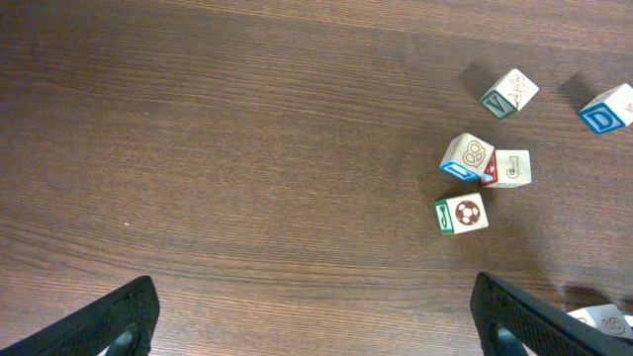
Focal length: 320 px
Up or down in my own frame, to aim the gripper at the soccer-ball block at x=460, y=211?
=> down
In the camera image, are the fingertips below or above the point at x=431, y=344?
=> above
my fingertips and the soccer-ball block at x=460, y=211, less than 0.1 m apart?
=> no
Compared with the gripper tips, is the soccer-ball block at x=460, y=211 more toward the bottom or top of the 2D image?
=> top
